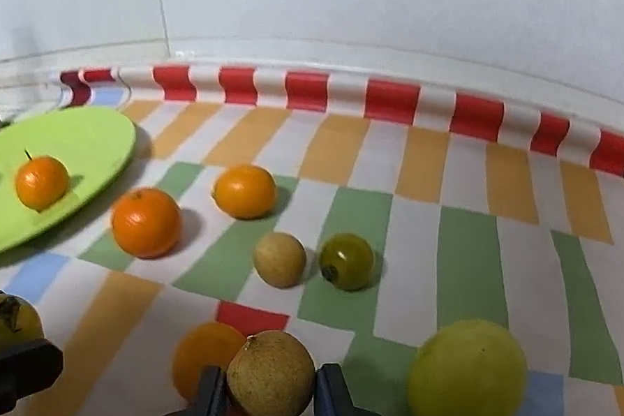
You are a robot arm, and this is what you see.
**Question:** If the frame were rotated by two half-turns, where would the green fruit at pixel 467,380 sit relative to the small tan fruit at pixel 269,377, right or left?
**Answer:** Right.

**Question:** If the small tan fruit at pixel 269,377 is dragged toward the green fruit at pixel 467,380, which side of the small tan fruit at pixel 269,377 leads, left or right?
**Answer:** Right.

